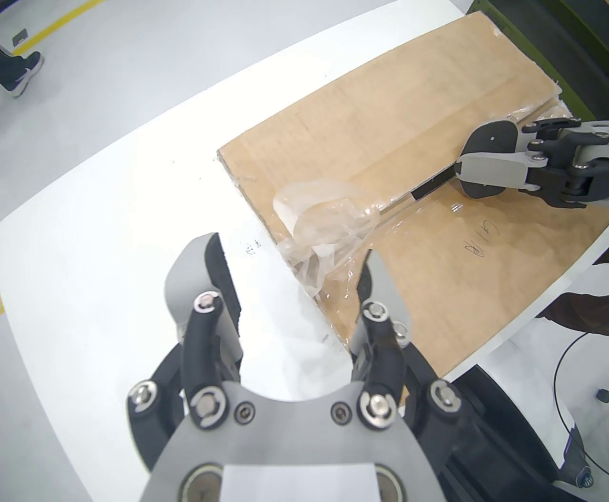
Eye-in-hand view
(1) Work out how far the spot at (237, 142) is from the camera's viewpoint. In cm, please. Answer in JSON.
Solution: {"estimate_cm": 18.9}
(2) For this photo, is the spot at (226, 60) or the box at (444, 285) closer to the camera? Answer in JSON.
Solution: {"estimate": "box at (444, 285)"}
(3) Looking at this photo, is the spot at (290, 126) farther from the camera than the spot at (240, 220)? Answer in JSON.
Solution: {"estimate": false}
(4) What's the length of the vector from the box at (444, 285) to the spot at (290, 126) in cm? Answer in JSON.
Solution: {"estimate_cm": 18.1}
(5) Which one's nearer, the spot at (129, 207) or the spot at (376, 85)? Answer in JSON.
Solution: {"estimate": "spot at (376, 85)"}
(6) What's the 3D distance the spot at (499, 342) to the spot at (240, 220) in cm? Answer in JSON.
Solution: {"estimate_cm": 42.7}
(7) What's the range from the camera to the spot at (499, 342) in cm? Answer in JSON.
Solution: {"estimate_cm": 31.7}
